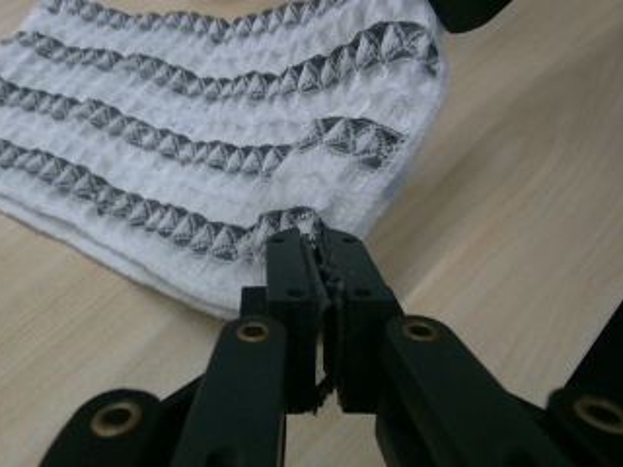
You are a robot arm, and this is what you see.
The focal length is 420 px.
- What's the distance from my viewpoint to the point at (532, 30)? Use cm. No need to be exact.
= 23
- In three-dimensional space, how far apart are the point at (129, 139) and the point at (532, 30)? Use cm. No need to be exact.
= 21
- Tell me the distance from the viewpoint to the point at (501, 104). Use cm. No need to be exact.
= 20
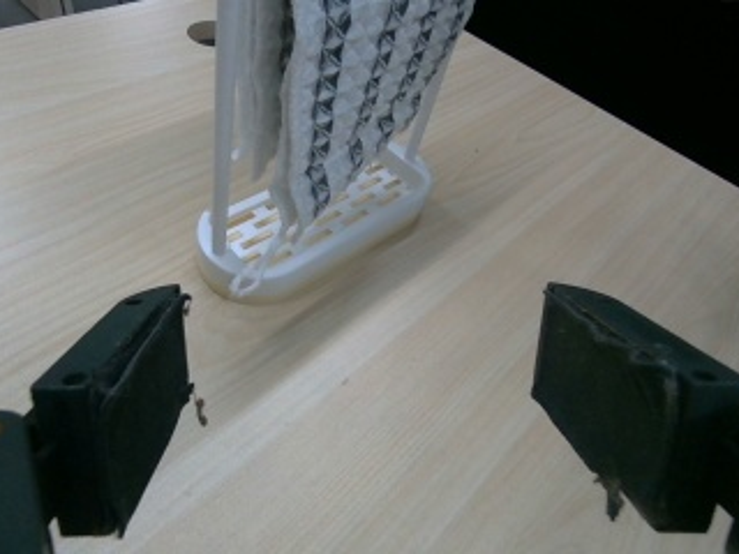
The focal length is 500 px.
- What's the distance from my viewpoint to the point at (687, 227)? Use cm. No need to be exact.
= 42
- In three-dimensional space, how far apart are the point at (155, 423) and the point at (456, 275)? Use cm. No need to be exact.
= 26
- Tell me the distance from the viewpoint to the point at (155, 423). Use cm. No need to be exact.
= 8
